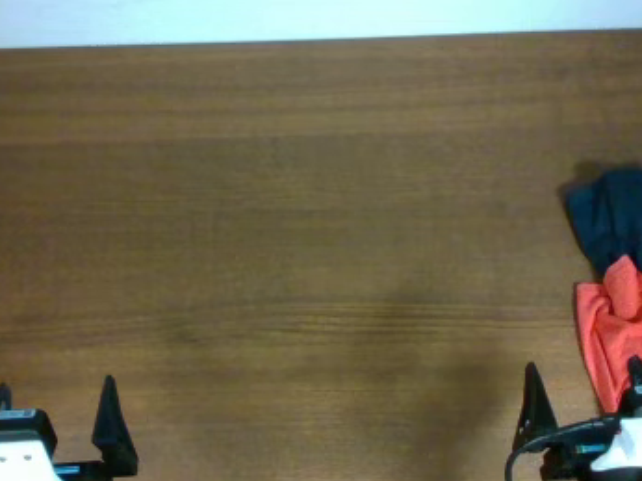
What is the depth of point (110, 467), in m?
0.74
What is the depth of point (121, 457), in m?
0.72
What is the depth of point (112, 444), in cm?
70.5
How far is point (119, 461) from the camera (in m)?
0.72
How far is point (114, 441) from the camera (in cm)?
70.2
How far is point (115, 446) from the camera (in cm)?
70.9
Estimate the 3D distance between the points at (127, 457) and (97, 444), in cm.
3.4
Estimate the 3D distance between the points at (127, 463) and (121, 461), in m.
0.007
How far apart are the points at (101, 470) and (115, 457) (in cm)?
3.4
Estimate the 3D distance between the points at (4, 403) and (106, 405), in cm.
10.9
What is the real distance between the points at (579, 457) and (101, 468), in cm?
40.6
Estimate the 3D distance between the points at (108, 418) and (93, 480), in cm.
5.2
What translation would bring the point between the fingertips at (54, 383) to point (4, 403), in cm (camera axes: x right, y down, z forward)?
-4.6, 1.9, 0.1
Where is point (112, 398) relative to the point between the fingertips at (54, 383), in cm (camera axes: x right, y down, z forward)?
5.4, 1.2, -1.0
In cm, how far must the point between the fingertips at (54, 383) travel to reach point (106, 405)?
7.0
